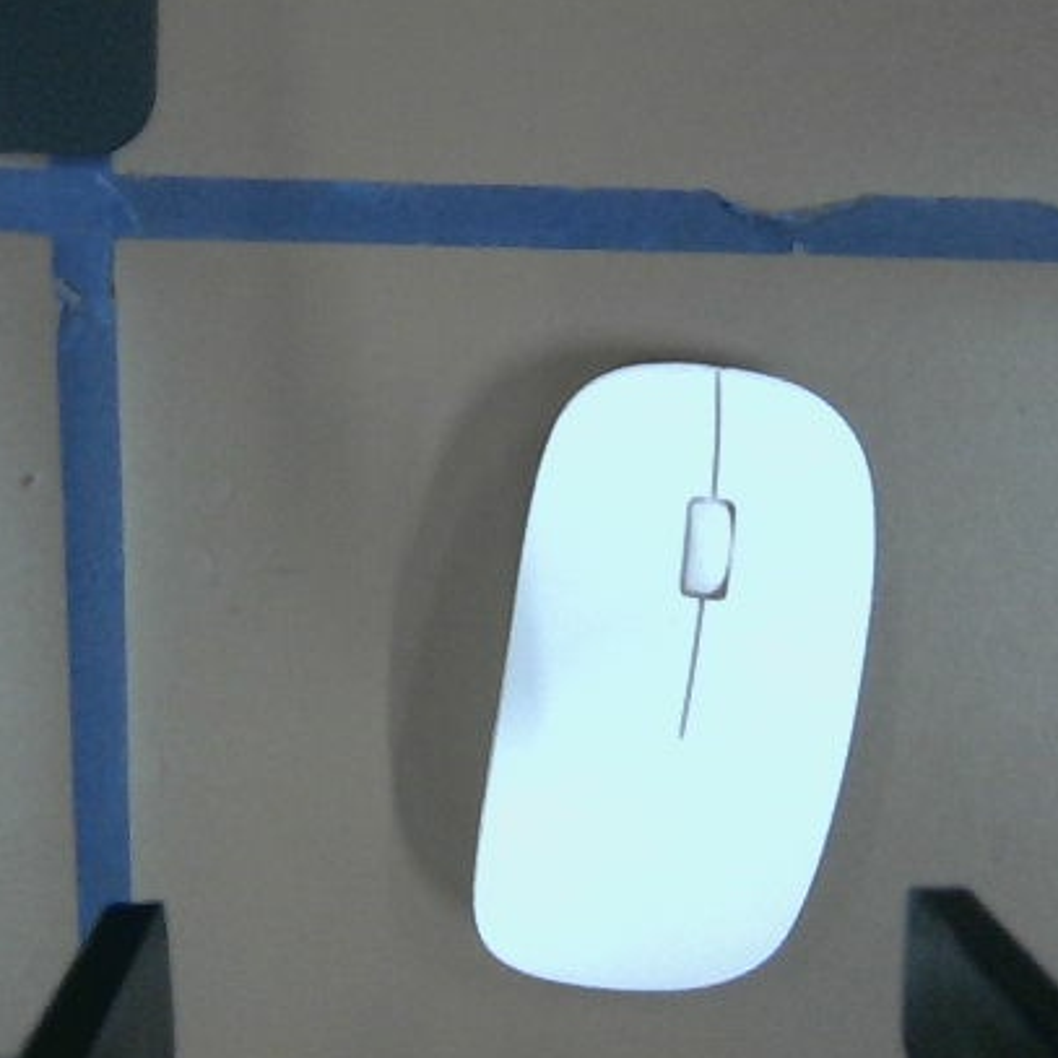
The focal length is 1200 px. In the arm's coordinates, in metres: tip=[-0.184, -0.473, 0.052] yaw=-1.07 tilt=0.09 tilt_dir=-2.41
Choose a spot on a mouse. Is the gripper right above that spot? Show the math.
Mouse: at (684, 653)
Going straight down, the gripper lands at: (506, 787)
Error right in the picture ≈ 0.029 m
Error up in the picture ≈ 0.024 m
Picture right, in the arm's axes = (cos(yaw), sin(yaw)) = (cos(-1.07), sin(-1.07)) = (0.480, -0.877)
Picture up, in the arm's axes = (-sin(yaw), cos(yaw)) = (0.877, 0.480)
Move = error right · picture right + error up · picture up = 0.029 · (0.480, -0.877) + 0.024 · (0.877, 0.480) = (0.035, -0.014) m
New position = tip + move = (-0.184, -0.473) + (0.035, -0.014) = (-0.149, -0.487) m
Length of the move = √(0.035² + (-0.014)²) = 0.038 m
Lined up (within 0.02 m)? 0.038 ≥ 0.02, so no
